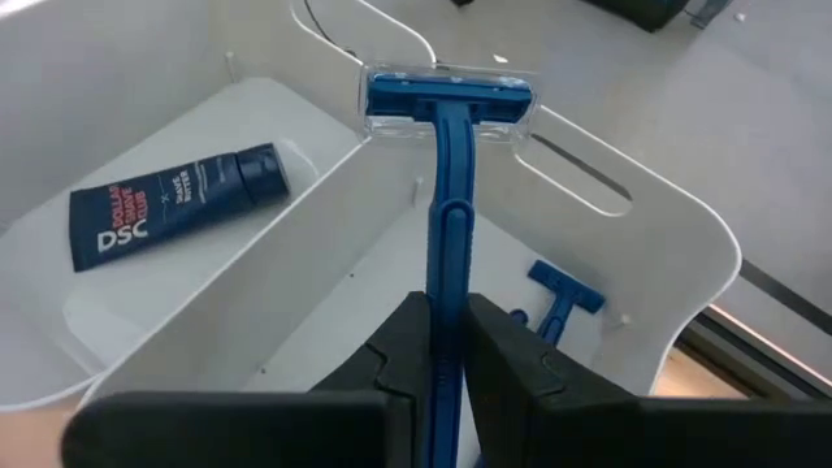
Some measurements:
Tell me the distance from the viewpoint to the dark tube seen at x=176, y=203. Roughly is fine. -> 20 centimetres.
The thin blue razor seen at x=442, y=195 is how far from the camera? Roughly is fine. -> Somewhere near 10 centimetres.
